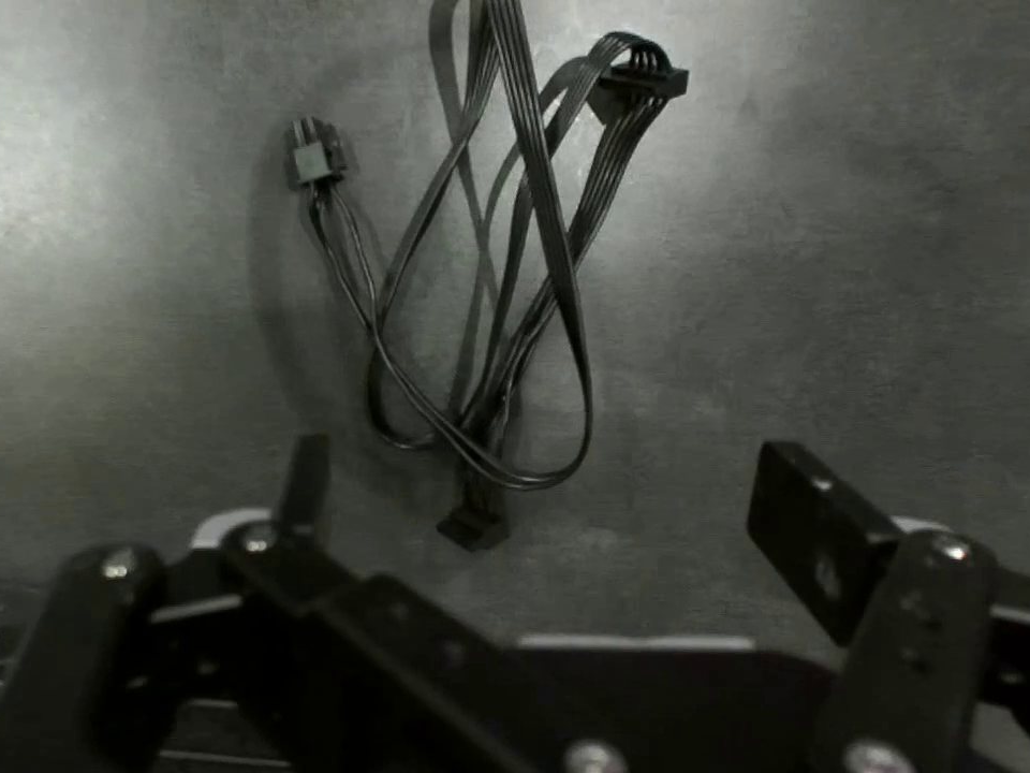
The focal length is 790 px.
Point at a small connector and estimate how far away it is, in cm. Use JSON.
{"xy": [317, 162], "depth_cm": 26.1}
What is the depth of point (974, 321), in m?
0.29
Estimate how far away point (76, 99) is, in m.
0.26
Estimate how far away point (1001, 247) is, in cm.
28.7
